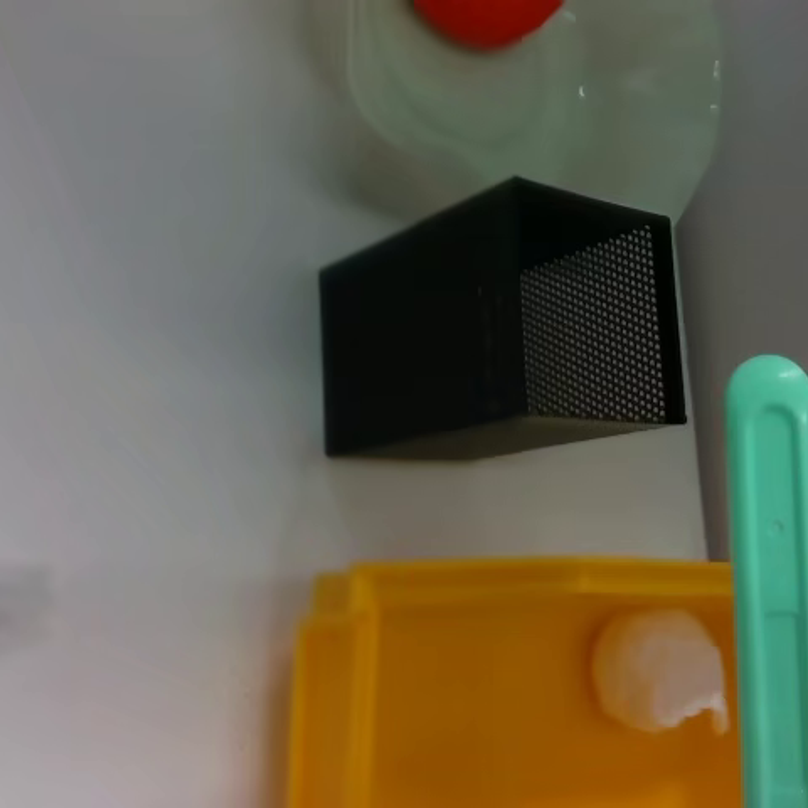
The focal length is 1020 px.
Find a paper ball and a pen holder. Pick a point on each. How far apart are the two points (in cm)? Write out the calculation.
Paper ball: at (660, 669), depth ≈ 40.3 cm
Pen holder: at (507, 322), depth ≈ 29.2 cm
Offset across the image ≈ 14.0 cm
Depth offset = 40.3 - 29.2 = 11.1 cm
Straight-line distance = sqrt(offset across the image^2 + depth offset^2) = sqrt(14.0^2 + 11.1^2) = 17.9 cm
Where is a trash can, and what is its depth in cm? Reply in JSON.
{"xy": [490, 675], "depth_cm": 40.2}
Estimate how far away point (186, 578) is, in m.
0.33
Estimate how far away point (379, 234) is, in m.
0.40
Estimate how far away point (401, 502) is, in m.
0.39
